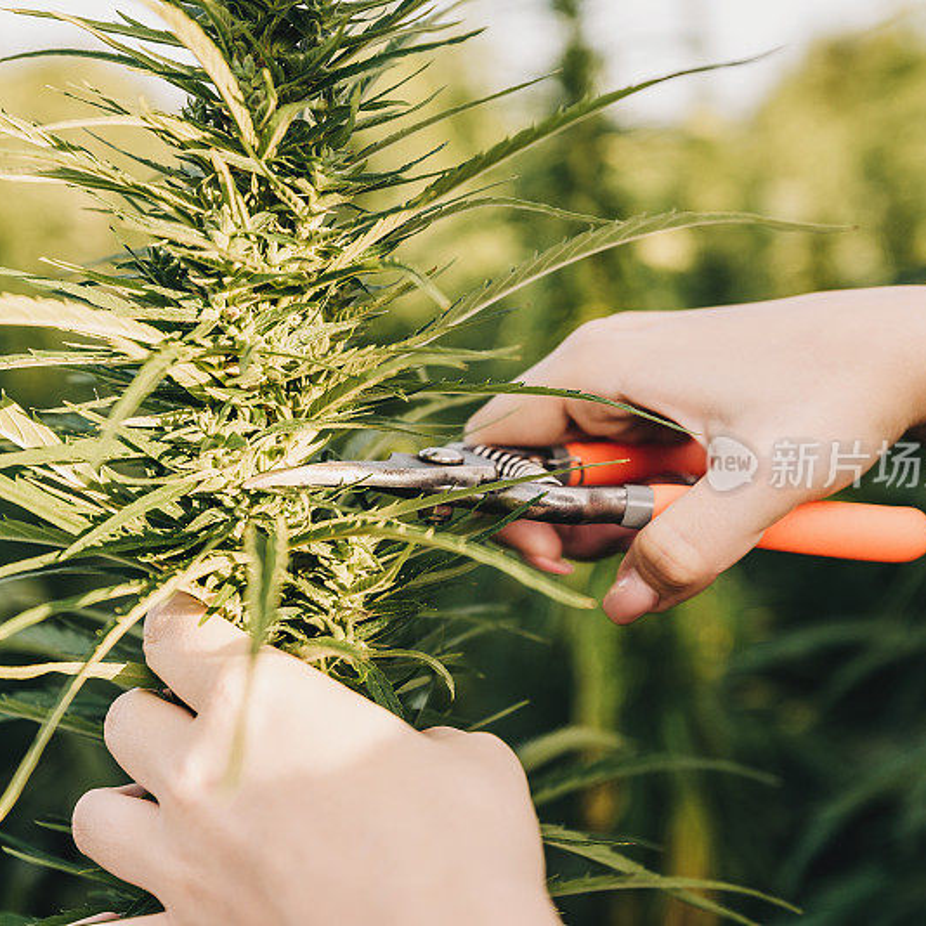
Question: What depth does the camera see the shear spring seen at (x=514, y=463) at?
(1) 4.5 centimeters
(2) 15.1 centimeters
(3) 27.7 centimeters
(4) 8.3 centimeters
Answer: (3) 27.7 centimeters

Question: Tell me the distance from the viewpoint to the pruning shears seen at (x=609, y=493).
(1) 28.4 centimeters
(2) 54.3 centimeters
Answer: (1) 28.4 centimeters

